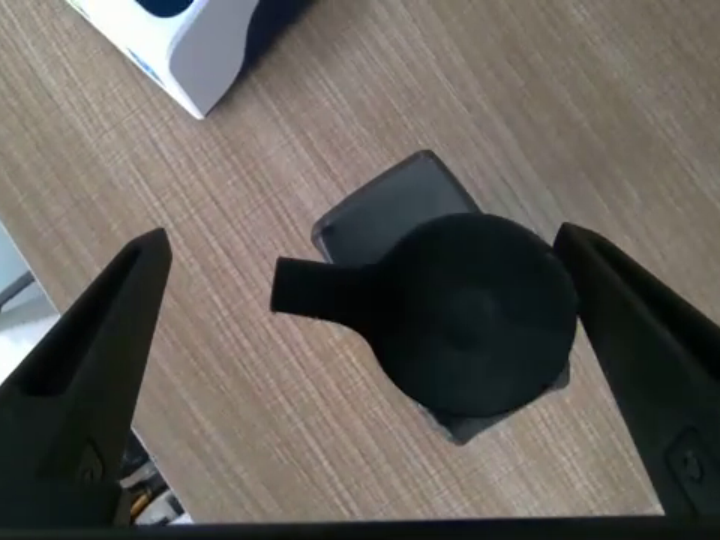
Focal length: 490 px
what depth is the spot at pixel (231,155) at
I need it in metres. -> approx. 0.210m
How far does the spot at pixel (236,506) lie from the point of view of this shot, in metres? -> approx. 0.209m
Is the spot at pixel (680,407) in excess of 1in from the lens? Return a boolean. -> true
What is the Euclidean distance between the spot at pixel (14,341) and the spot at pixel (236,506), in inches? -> approx. 28.1in
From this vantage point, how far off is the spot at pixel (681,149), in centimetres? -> approx. 20.6cm
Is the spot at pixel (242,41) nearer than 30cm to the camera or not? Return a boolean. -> true
